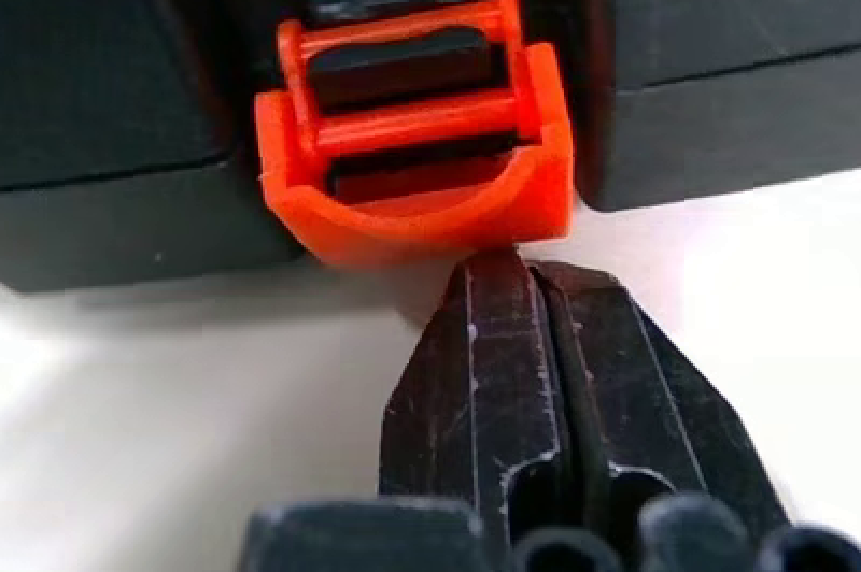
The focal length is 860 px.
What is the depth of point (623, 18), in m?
0.070
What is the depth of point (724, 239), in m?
0.112
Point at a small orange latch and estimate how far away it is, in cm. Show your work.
Pixel: (422, 194)
Edge pixels: (261, 154), (565, 104)
Size in the image = √((565 − 261)² + (154 − 104)²) = 308 px
True size ≈ 2.6 cm
Depth = focal length × true size ÷ size in the image = 860 × 2.6 ÷ 308 = 7.3 cm
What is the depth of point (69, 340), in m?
0.122
